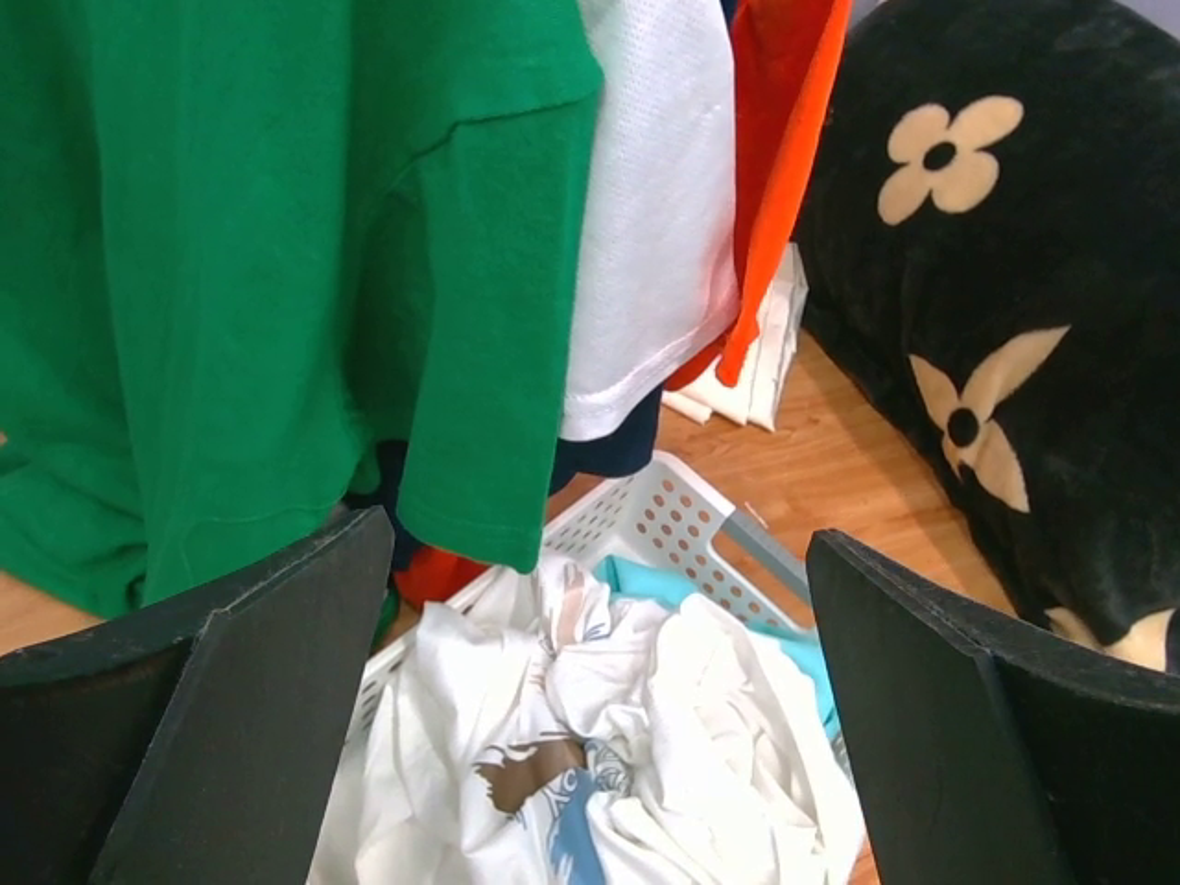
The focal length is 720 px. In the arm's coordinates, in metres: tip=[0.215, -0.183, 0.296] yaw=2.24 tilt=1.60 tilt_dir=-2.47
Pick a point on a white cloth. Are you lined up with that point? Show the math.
White cloth: at (657, 284)
Where the gripper would land if it went straight down: (469, 804)
Gap right in the image ≈ 0.017 m
Gap up in the image ≈ 0.096 m
Image right, in the arm's axes = (cos(yaw), sin(yaw)) = (cos(2.24), sin(2.24)) = (-0.620, 0.784)
Image up, in the arm's axes = (-sin(yaw), cos(yaw)) = (-0.784, -0.620)
Move = gap right × image right + gap up × image up = 0.017 × (-0.620, 0.784) + 0.096 × (-0.784, -0.620) = (-0.086, -0.046) m
Goal = tip + move = (0.215, -0.183) + (-0.086, -0.046) = (0.129, -0.229) m
Length of the move = √((-0.086)² + (-0.046)²) = 0.098 m
Lined up (within 0.02 m)? 0.098 ≥ 0.02, so no
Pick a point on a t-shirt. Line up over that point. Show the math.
T-shirt: at (292, 220)
Where the gripper would land if it went straight down: (469, 804)
Gap right in the image ≈ -0.090 m
Gap up in the image ≈ 0.097 m
Image right, in the arm's axes = (cos(yaw), sin(yaw)) = (cos(2.24), sin(2.24)) = (-0.620, 0.784)
Image up, in the arm's axes = (-sin(yaw), cos(yaw)) = (-0.784, -0.620)
Move = gap right × image right + gap up × image up = -0.090 × (-0.620, 0.784) + 0.097 × (-0.784, -0.620) = (-0.020, -0.131) m
Goal = tip + move = (0.215, -0.183) + (-0.020, -0.131) = (0.195, -0.314) m
Length of the move = √((-0.020)² + (-0.131)²) = 0.133 m
Lined up before the move (within 0.02 m)? 0.133 ≥ 0.02, so no
